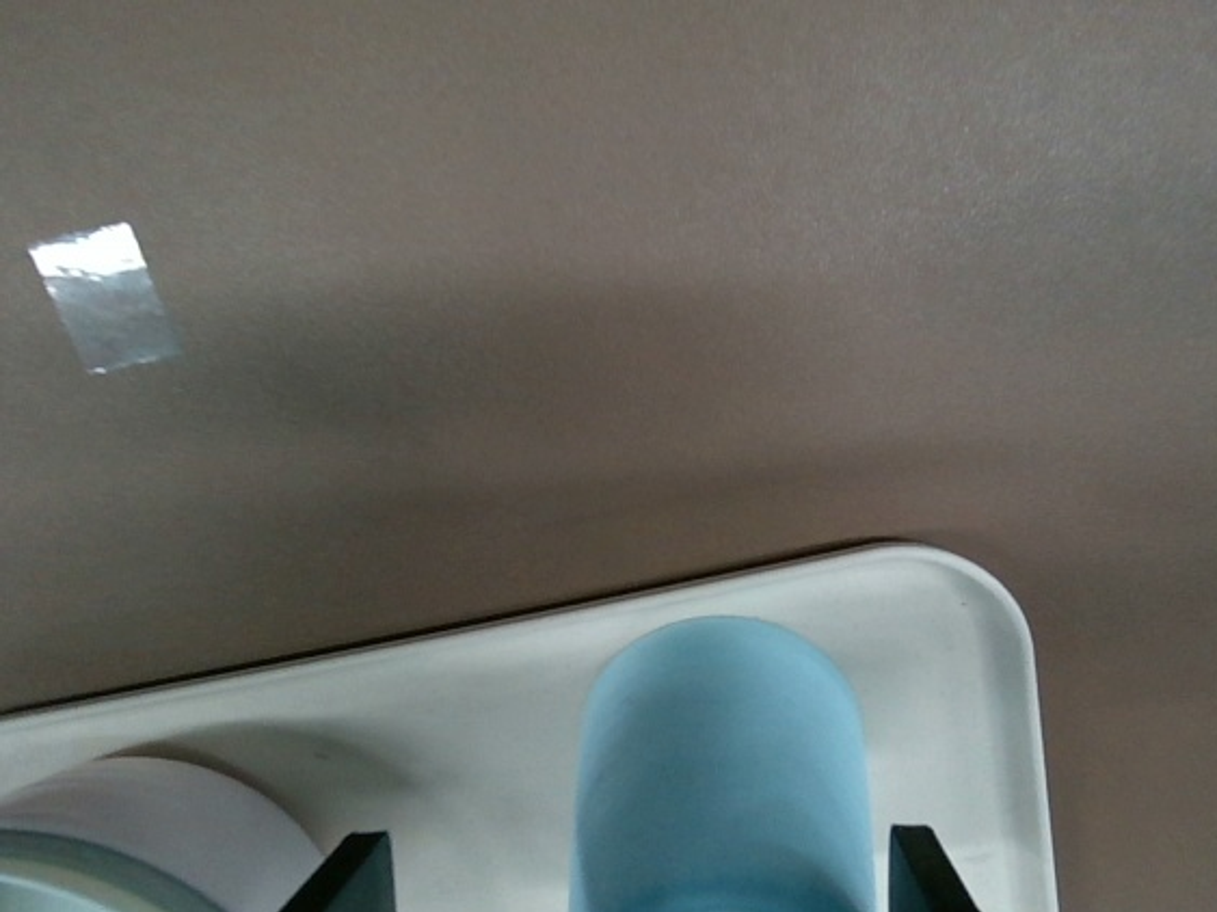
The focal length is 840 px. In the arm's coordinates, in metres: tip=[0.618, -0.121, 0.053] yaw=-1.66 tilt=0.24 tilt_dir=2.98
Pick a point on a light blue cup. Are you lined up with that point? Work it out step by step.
Light blue cup: pixel (723, 863)
Spot straight below the gripper: (645, 844)
Offset right in the image ~ 0.015 m
Offset up in the image ~ 0.012 m, ignoring height (the point only appears below the landing spot because of the viewpoint)
Image right, in the arm's axes = (cos(yaw), sin(yaw)) = (cos(-1.66), sin(-1.66)) = (-0.089, -0.996)
Image up, in the arm's axes = (-sin(yaw), cos(yaw)) = (0.996, -0.089)
Move = offset right * image right + offset up * image up = 0.015 * (-0.089, -0.996) + 0.012 * (0.996, -0.089) = (0.011, -0.016) m
New position = tip + move = (0.618, -0.121) + (0.011, -0.016) = (0.629, -0.137) m
Length of the move = sqrt(0.011**2 + (-0.016)**2) = 0.019 m
Lined up (within 0.02 m)? 0.019 < 0.02, so yes
